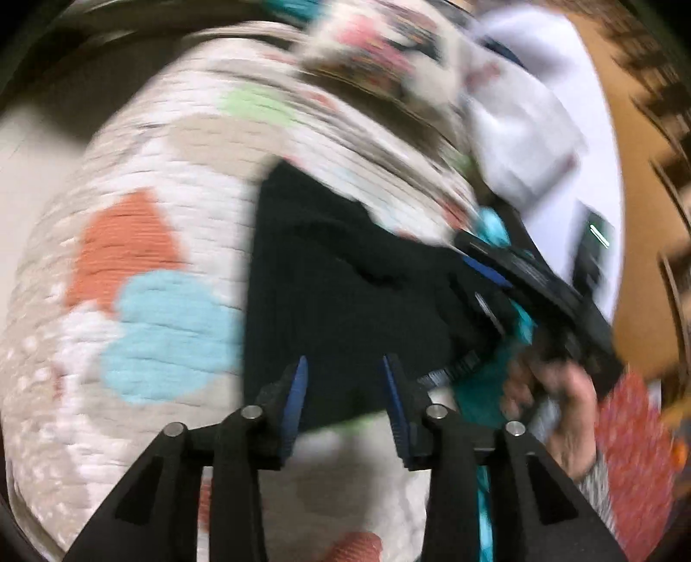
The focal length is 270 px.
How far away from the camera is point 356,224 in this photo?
9.48 inches

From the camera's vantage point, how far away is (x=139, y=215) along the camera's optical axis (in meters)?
0.139

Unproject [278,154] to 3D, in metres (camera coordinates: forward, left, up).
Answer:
(0.237, 0.067, 0.138)

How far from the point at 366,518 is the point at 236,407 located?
148 millimetres

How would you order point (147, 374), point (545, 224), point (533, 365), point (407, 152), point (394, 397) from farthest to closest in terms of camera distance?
1. point (545, 224)
2. point (407, 152)
3. point (533, 365)
4. point (147, 374)
5. point (394, 397)

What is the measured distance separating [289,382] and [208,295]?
0.326 feet

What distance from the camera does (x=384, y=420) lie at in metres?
0.215

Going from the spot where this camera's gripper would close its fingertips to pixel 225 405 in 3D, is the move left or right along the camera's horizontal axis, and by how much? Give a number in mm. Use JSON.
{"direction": "left", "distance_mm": 73}

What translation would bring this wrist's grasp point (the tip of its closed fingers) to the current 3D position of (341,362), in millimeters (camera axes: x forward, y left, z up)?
(66, 2, -20)

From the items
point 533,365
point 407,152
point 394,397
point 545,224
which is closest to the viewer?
point 394,397

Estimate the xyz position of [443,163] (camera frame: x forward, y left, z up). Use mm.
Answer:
(524, -223, 289)

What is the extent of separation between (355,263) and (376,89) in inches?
12.69

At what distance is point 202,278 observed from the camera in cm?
15.9

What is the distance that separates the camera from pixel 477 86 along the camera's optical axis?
461 mm

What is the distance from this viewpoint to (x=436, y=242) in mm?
395

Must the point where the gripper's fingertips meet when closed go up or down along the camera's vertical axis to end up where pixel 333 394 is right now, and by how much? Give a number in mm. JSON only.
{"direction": "down", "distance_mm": 40}

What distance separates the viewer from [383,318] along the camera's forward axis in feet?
0.775

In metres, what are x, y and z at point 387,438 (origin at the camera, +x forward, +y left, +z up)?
(0.209, -0.038, -0.131)

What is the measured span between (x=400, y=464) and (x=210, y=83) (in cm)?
45.5

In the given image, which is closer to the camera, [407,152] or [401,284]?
[401,284]

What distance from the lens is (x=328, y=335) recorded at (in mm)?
198

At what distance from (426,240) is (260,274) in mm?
274

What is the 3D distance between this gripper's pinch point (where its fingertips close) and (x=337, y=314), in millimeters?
80

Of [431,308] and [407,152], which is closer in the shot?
[431,308]

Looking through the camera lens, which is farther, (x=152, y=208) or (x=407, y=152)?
(x=407, y=152)

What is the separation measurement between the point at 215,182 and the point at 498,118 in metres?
0.653

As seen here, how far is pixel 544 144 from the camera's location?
1.414 ft
